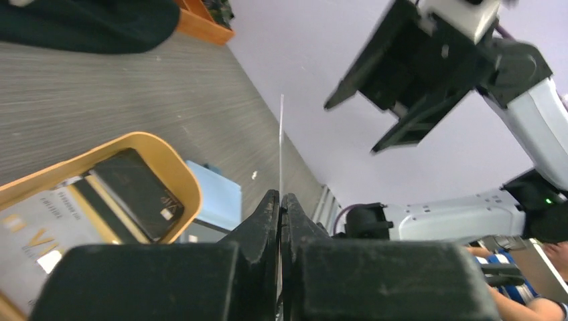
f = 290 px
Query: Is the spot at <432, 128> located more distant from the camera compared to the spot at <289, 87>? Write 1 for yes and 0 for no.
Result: 0
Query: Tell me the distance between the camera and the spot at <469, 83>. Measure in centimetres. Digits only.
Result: 24.5
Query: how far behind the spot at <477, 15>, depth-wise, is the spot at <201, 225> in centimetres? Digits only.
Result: 9.1
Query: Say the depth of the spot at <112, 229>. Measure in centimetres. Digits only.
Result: 23.7
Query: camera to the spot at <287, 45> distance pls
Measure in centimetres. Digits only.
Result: 73.1
